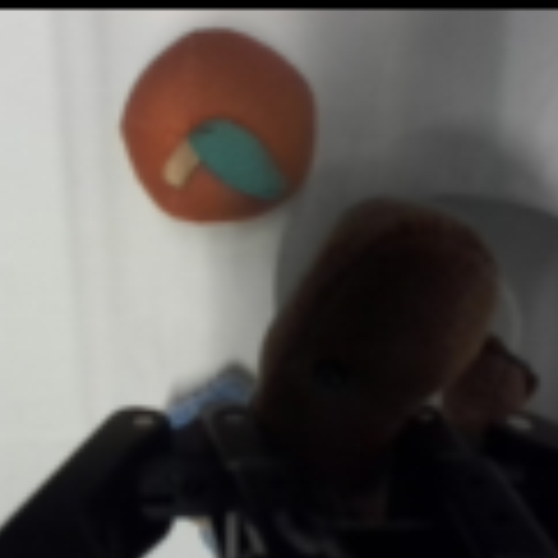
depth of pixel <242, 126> approx. 25.5 centimetres
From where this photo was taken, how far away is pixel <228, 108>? approx. 25.5 centimetres
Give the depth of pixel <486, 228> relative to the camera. approx. 28.8 centimetres
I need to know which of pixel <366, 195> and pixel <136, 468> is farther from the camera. pixel <366, 195>
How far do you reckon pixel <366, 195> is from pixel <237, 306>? approx. 9.9 centimetres
